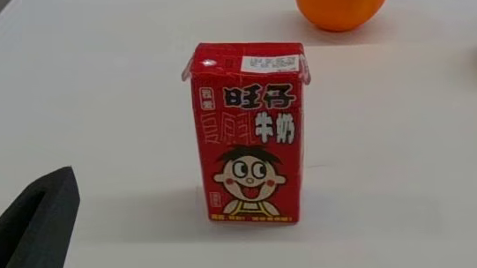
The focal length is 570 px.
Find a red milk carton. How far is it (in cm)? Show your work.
Position in the image: (249, 132)
Edge pixels: (245, 42), (245, 221)
Size in pixels = 221 - 42 = 179 px
Real size: about 8.9 cm
Distance = focal length * real size / size in pixels = 570 * 8.9 / 179 = 28.3 cm
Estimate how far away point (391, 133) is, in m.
0.357
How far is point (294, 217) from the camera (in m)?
0.291
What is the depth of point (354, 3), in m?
0.435
